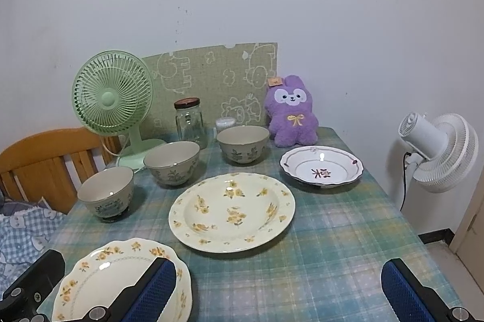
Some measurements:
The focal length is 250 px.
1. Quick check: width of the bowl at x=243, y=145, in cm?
Approximately 10.0 cm.
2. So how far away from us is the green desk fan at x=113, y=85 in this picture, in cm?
The green desk fan at x=113, y=85 sits about 43.0 cm away.
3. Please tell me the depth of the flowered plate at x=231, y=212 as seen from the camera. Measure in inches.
The depth is 16.6 in.
